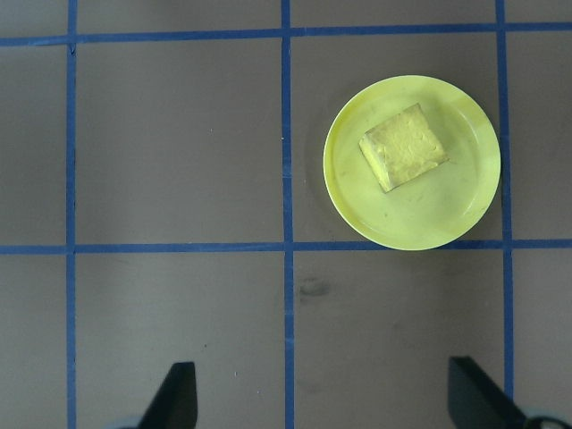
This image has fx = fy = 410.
Q1. Width of the yellow plate please. I need it in cm. Answer in a sentence.
A1. Side to side, the width of the yellow plate is about 18.4 cm.

Q2. What's the distance to the yellow plate from the camera position in cm? Answer in a sentence.
A2. In camera coordinates, the yellow plate has a depth of 44.4 cm.

